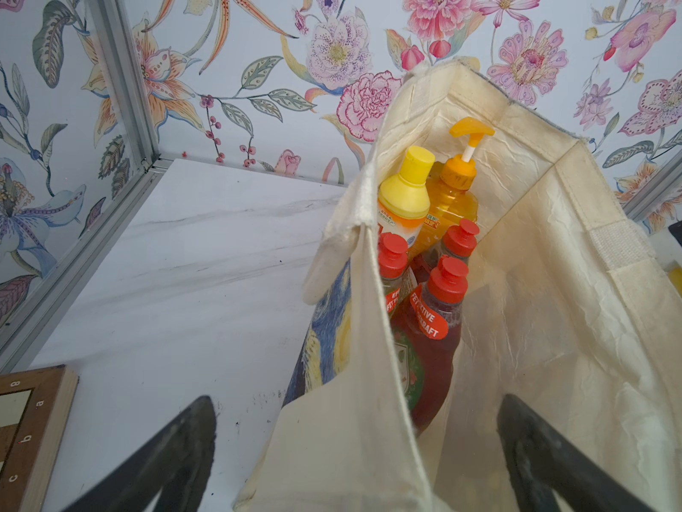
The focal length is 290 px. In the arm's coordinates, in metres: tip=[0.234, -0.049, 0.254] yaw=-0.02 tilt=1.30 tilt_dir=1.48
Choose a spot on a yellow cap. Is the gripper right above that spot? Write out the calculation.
Yellow cap: at (417, 162)
Where the gripper would land: (358, 412)
Error right in the picture ≈ 0.058 m
Error up in the picture ≈ 0.203 m
Picture right, in the arm's axes = (cos(yaw), sin(yaw)) = (cos(-0.02), sin(-0.02)) = (1.000, -0.020)
Picture up, in the arm's axes = (-sin(yaw), cos(yaw)) = (0.020, 1.000)
Move = error right × picture right + error up × picture up = 0.058 × (1.000, -0.020) + 0.203 × (0.020, 1.000) = (0.062, 0.202) m
Goal = tip + move = (0.234, -0.049) + (0.062, 0.202) = (0.296, 0.153) m
Length of the move = √(0.062² + 0.202²) = 0.211 m
Lined up (within 0.02 m)? 0.211 ≥ 0.02, so no
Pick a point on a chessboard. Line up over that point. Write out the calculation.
Chessboard: at (31, 406)
Where the gripper would land: (358, 412)
Error right in the picture ≈ -0.233 m
Error up in the picture ≈ 0.059 m
Picture right, in the arm's axes = (cos(yaw), sin(yaw)) = (cos(-0.02), sin(-0.02)) = (1.000, -0.020)
Picture up, in the arm's axes = (-sin(yaw), cos(yaw)) = (0.020, 1.000)
Move = error right × picture right + error up × picture up = -0.233 × (1.000, -0.020) + 0.059 × (0.020, 1.000) = (-0.232, 0.064) m
Goal = tip + move = (0.234, -0.049) + (-0.232, 0.064) = (0.002, 0.015) m
Length of the move = √((-0.232)² + 0.064²) = 0.241 m
Lined up before moving (within 0.02 m)? 0.241 ≥ 0.02, so no
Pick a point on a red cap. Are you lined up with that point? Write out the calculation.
Red cap: at (449, 276)
Where the gripper would land: (358, 412)
Error right in the picture ≈ 0.080 m
Error up in the picture ≈ 0.110 m
Picture right, in the arm's axes = (cos(yaw), sin(yaw)) = (cos(-0.02), sin(-0.02)) = (1.000, -0.020)
Picture up, in the arm's axes = (-sin(yaw), cos(yaw)) = (0.020, 1.000)
Move = error right × picture right + error up × picture up = 0.080 × (1.000, -0.020) + 0.110 × (0.020, 1.000) = (0.082, 0.108) m
Goal = tip + move = (0.234, -0.049) + (0.082, 0.108) = (0.316, 0.059) m
Length of the move = √(0.082² + 0.108²) = 0.136 m
Lined up (within 0.02 m)? 0.136 ≥ 0.02, so no
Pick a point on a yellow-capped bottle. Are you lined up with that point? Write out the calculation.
Yellow-capped bottle: at (403, 201)
Where the gripper would land: (358, 412)
Error right in the picture ≈ 0.055 m
Error up in the picture ≈ 0.195 m
Picture right, in the arm's axes = (cos(yaw), sin(yaw)) = (cos(-0.02), sin(-0.02)) = (1.000, -0.020)
Picture up, in the arm's axes = (-sin(yaw), cos(yaw)) = (0.020, 1.000)
Move = error right × picture right + error up × picture up = 0.055 × (1.000, -0.020) + 0.195 × (0.020, 1.000) = (0.059, 0.194) m
Goal = tip + move = (0.234, -0.049) + (0.059, 0.194) = (0.293, 0.145) m
Length of the move = √(0.059² + 0.194²) = 0.203 m
Lined up (within 0.02 m)? 0.203 ≥ 0.02, so no
